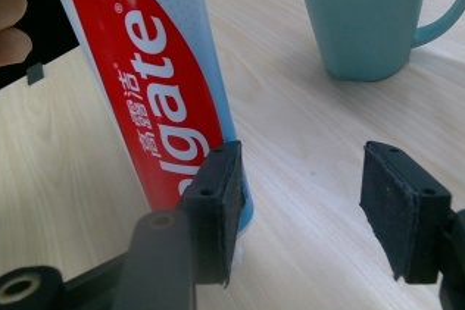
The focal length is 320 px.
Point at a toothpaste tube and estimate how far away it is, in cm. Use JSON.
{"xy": [136, 11], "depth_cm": 10.1}
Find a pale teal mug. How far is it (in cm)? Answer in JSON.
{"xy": [362, 3], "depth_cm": 19.7}
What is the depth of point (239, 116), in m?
0.27
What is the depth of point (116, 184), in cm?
25.2
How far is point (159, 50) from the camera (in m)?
0.11
